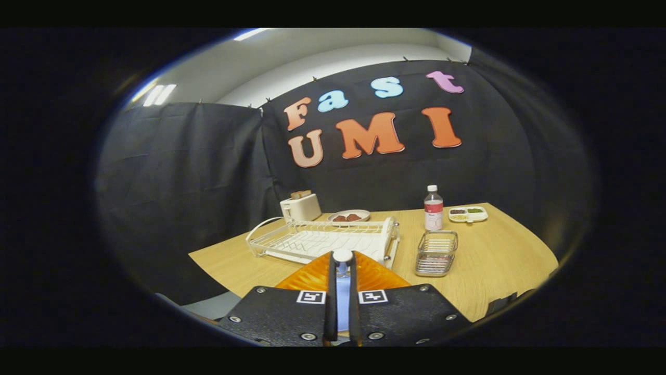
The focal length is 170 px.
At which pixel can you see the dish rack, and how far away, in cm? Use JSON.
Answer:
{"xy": [322, 239], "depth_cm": 54.5}

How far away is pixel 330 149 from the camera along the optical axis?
937 millimetres

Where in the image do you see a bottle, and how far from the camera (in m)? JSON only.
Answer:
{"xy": [433, 208], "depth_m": 0.433}

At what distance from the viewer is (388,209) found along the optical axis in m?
0.888

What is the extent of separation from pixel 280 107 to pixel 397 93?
2.892 ft

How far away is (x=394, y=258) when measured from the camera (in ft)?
1.188

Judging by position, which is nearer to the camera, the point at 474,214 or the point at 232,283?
the point at 232,283

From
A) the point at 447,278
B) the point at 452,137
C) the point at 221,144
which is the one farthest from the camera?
the point at 221,144

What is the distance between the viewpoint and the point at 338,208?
1.034 metres

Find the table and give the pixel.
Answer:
[495,260]

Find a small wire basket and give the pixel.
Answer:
(436,252)

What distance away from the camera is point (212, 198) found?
85.7 cm

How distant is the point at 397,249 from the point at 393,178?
0.533 meters

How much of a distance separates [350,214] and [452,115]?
85.5 centimetres

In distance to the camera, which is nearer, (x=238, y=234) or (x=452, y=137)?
(x=452, y=137)

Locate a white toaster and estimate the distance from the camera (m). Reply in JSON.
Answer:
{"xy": [301, 207], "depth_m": 0.758}

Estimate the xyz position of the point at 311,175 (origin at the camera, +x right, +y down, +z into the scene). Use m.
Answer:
(-0.199, -0.196, 1.061)

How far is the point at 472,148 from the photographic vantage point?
1.927 feet

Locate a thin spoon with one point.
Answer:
(342,291)

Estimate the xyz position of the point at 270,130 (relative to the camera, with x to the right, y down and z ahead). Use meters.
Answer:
(-0.567, -0.715, 1.112)

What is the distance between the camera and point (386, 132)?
2.497 ft

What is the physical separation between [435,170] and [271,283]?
0.860 m

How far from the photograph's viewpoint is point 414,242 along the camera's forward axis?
42.5cm
